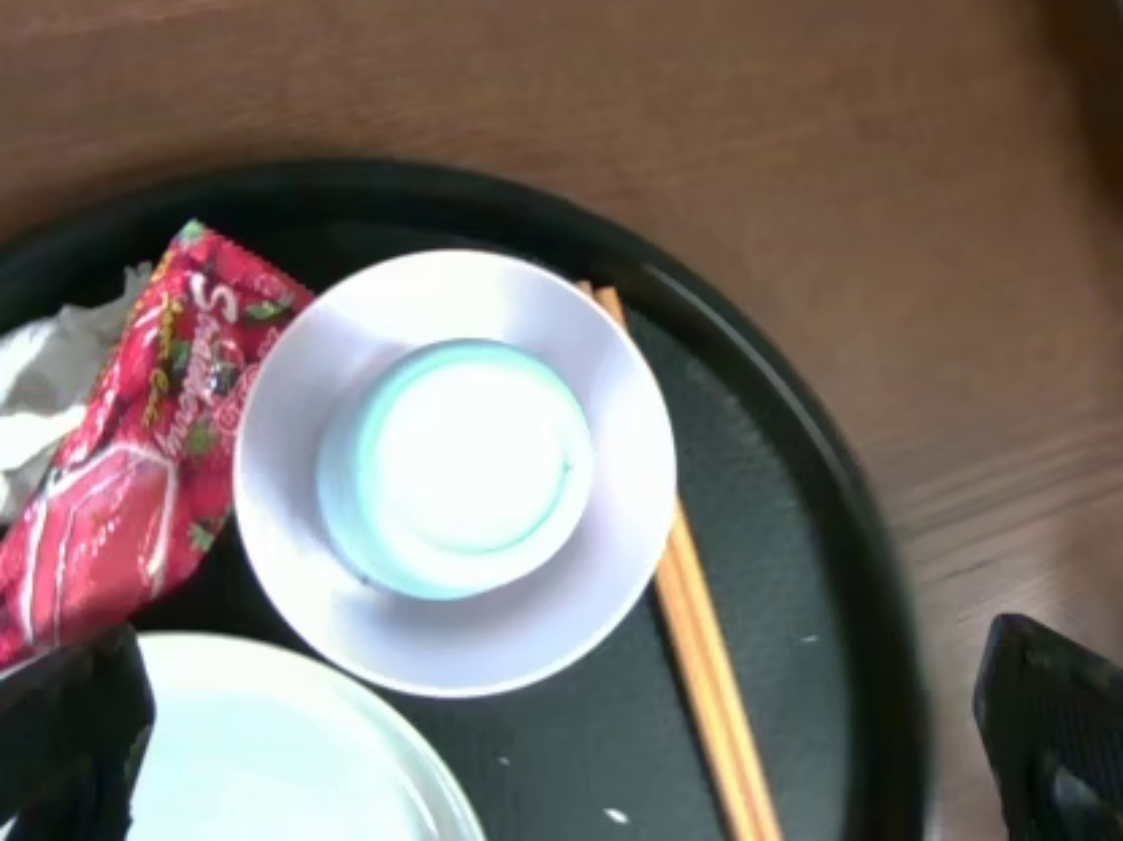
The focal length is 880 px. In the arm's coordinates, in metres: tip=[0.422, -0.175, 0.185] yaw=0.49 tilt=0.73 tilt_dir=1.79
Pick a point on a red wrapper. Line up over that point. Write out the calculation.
Red wrapper: pixel (115, 531)
Spot straight below the gripper: (432, 605)
Offset right in the picture ≈ -0.087 m
Offset up in the picture ≈ 0.019 m
Picture right, in the arm's axes = (cos(yaw), sin(yaw)) = (cos(0.49), sin(0.49)) = (0.882, 0.471)
Picture up, in the arm's axes = (-sin(yaw), cos(yaw)) = (-0.471, 0.882)
Move = offset right · picture right + offset up · picture up = -0.087 · (0.882, 0.471) + 0.019 · (-0.471, 0.882) = (-0.086, -0.024) m
Goal = tip + move = (0.422, -0.175) + (-0.086, -0.024) = (0.336, -0.199) m
Length of the move = √((-0.086)² + (-0.024)²) = 0.089 m
Lined up before the move (within 0.02 m)? 0.089 ≥ 0.02, so no
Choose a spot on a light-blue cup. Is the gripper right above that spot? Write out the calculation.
Light-blue cup: pixel (455, 450)
Spot straight below the gripper: (432, 605)
Offset right in the picture ≈ -0.001 m
Offset up in the picture ≈ 0.036 m
Picture right, in the arm's axes = (cos(yaw), sin(yaw)) = (cos(0.49), sin(0.49)) = (0.882, 0.471)
Picture up, in the arm's axes = (-sin(yaw), cos(yaw)) = (-0.471, 0.882)
Move = offset right · picture right + offset up · picture up = -0.001 · (0.882, 0.471) + 0.036 · (-0.471, 0.882) = (-0.018, 0.031) m
Goal = tip + move = (0.422, -0.175) + (-0.018, 0.031) = (0.404, -0.144) m
Length of the move = √((-0.018)² + 0.031²) = 0.036 m
Lined up (within 0.02 m)? 0.036 ≥ 0.02, so no
